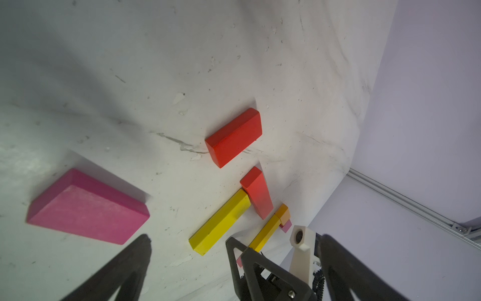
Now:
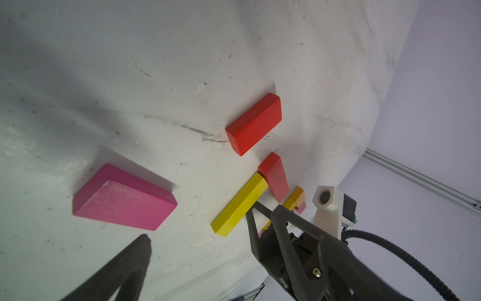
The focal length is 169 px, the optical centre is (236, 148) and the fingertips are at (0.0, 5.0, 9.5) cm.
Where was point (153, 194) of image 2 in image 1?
[123, 204]
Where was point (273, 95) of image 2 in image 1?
[254, 110]
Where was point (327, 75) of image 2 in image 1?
[306, 95]
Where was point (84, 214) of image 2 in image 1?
[39, 222]
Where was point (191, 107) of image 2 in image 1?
[168, 116]
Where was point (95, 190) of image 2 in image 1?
[55, 195]
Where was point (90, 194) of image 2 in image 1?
[49, 200]
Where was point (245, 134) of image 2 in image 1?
[225, 146]
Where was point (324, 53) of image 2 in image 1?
[302, 75]
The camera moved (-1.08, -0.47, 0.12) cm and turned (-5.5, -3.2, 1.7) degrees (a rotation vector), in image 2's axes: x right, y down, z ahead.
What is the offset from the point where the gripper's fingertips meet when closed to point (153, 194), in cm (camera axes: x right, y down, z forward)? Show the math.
Same point in image 1: (123, 204)
Lens distortion: small
Without the rotation = (123, 204) rotated by (5.5, 3.2, -1.7) degrees = (140, 188)
Disparity in x = 140 − 153 = -13 px
Pixels from centre = 140 − 236 = -96 px
Depth = (focal length × move right − pixels from centre × move ahead) / disparity = (169 × (-1.08) − (-96) × 0.12) / (-13) = (-182.52 − (-11.52)) / (-13) = -171 / (-13) = 13.2 cm
Right of the camera ≈ -6.5 cm
Down from the camera ≈ 3.4 cm
From the fingertips = (right, down, depth) − fingertips = (-6.5, 3.4, 13.2) − (0.0, 5.0, 9.5) = (-6.5, -1.6, 3.7) cm
Between the fingers? no
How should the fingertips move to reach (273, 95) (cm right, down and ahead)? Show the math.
Same point in image 1: (254, 110)
Lens distortion: small, but non-square pixels can throw off triangulation
Depth by eye ≈ 16.8 cm
Right of the camera ≈ 3.7 cm
Down from the camera ≈ -4.9 cm
From the fingertips = (right, down, depth) − fingertips = (3.7, -4.9, 16.8) − (0.0, 5.0, 9.5) = (3.7, -9.9, 7.3) cm
Between the fingers? no
